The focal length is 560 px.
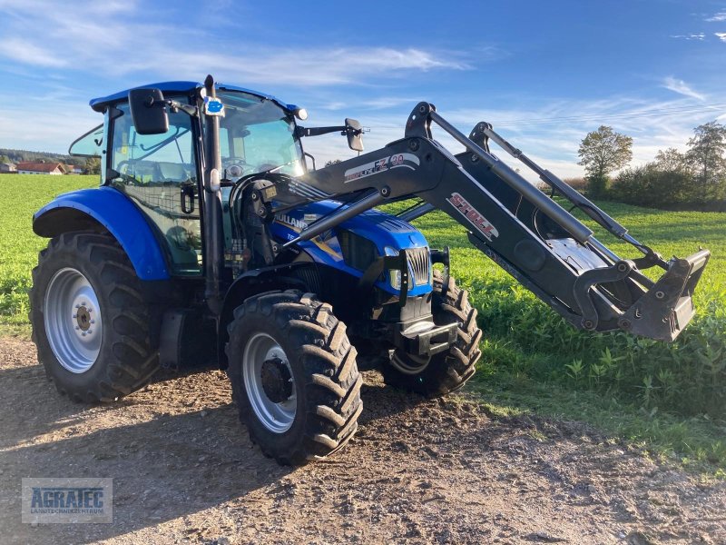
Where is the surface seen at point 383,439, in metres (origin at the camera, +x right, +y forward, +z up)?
(0.15, 4.08, -1.21)

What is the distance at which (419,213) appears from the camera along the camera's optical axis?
14.8 ft

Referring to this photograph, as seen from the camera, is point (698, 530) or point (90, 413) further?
point (90, 413)

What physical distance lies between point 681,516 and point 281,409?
245cm

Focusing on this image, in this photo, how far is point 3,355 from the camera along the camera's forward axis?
6.18m

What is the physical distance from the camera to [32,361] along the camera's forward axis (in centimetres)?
605

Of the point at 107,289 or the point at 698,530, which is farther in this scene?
the point at 107,289

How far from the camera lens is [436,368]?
459cm

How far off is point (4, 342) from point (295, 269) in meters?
4.61

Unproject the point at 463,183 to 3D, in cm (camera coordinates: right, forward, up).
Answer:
(64, 356, 57)

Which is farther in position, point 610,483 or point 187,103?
point 187,103

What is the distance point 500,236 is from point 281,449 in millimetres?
1913

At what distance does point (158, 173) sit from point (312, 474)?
2769mm

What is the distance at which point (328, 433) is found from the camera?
3.34 meters

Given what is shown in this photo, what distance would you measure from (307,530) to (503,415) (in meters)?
2.08

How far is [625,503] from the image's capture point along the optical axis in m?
3.15

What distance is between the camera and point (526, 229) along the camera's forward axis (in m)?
3.42

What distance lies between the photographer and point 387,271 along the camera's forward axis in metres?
3.86

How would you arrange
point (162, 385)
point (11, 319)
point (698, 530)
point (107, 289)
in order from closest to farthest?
point (698, 530), point (107, 289), point (162, 385), point (11, 319)

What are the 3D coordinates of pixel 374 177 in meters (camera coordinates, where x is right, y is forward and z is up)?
(0.08, 3.86, 0.65)

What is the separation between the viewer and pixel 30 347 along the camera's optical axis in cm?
651

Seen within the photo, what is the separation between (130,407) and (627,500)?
381cm

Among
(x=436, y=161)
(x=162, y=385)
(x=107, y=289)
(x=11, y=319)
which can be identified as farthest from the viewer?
(x=11, y=319)
